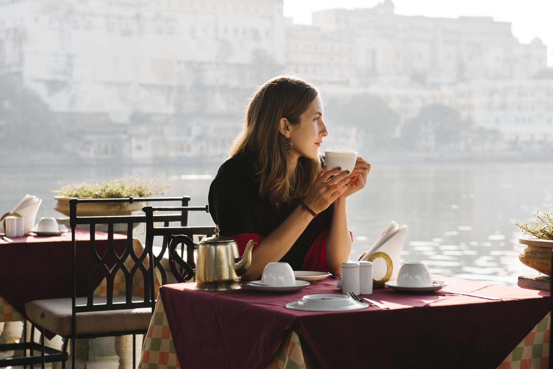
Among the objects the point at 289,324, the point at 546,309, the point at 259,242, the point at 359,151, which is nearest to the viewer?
the point at 289,324

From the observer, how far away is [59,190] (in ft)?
13.1

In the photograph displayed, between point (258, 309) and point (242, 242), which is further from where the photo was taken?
point (242, 242)

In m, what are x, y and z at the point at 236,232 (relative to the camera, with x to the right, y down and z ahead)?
(-0.09, 0.11, 1.83)

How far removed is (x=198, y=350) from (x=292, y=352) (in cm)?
34

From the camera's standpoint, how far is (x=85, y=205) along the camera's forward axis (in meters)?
3.29

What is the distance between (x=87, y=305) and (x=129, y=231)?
27cm

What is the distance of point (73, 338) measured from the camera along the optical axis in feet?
7.68

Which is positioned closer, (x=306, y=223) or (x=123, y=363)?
(x=306, y=223)

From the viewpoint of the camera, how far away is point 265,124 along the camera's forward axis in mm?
1934

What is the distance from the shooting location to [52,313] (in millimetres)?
2431

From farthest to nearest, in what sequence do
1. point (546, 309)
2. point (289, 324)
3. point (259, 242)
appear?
point (259, 242) > point (546, 309) > point (289, 324)

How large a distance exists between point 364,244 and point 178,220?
79.3 feet

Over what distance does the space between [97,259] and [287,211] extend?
702 mm

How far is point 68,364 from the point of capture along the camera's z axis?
3194 millimetres

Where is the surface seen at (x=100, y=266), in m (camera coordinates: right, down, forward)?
(-0.53, 0.25, 2.36)

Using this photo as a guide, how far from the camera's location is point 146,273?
2.41m

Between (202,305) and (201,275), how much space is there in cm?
9

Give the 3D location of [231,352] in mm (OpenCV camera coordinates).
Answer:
(-82, 309, 1432)

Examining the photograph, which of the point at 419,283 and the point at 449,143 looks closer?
the point at 419,283

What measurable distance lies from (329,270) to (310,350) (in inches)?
27.6

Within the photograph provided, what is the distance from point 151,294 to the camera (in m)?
2.28

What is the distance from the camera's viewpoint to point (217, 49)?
59270 millimetres
